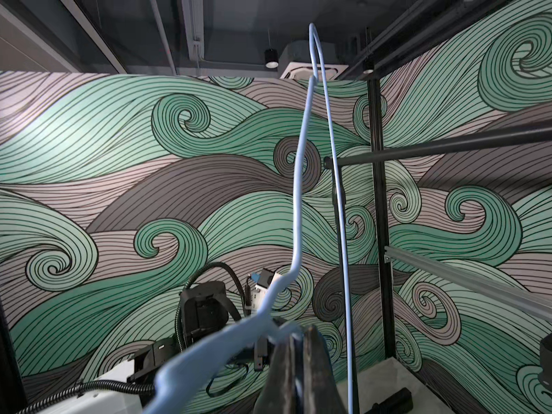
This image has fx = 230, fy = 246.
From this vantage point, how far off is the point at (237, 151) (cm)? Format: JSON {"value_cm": 66.2}
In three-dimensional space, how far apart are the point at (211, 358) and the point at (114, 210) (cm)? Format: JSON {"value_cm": 63.4}
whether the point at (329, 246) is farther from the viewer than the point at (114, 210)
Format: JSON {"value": true}
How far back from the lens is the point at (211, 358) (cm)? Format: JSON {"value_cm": 7.3}
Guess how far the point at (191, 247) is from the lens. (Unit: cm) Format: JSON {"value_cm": 64.7}
